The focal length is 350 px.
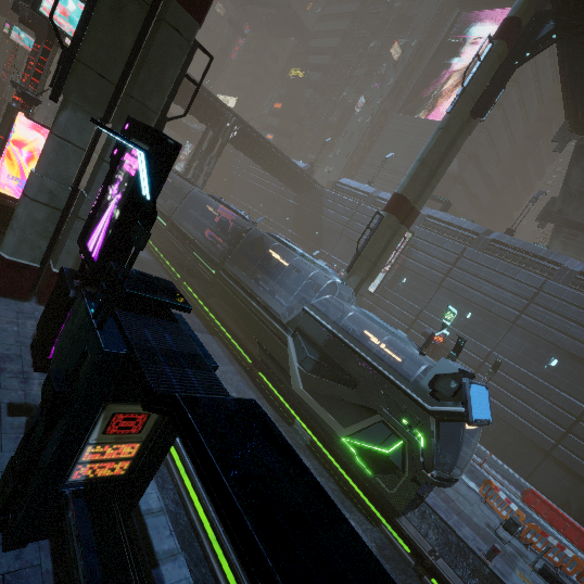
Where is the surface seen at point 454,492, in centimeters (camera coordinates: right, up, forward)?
(682, -850, 1466)

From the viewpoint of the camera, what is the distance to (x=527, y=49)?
17.2m

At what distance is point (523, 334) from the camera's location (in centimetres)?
2484

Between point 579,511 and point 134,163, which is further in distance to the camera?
point 579,511

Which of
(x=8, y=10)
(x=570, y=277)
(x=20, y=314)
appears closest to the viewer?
(x=20, y=314)

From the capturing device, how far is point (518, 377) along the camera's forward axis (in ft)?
79.2

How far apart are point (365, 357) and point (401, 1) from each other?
225ft

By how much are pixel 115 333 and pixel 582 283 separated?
28.9 meters

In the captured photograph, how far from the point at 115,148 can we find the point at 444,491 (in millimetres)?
16684

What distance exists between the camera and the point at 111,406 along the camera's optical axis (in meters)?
4.56

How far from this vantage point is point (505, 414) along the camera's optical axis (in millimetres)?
24003

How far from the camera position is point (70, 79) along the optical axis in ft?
27.9

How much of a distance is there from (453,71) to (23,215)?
242 ft

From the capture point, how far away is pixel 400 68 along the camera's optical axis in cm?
5503

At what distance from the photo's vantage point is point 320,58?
63304mm

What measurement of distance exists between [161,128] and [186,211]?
15.4m

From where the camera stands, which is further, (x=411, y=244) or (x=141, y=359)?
(x=411, y=244)

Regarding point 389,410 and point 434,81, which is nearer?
point 389,410

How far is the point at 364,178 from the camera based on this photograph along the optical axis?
5172cm

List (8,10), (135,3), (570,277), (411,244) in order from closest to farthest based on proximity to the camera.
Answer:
(135,3) → (570,277) → (411,244) → (8,10)

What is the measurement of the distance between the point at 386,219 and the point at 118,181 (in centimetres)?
1392

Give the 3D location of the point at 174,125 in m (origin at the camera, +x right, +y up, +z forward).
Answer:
(-19.31, 26.97, 56.96)

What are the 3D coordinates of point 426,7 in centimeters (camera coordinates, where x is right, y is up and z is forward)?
(1987, 4246, 5506)
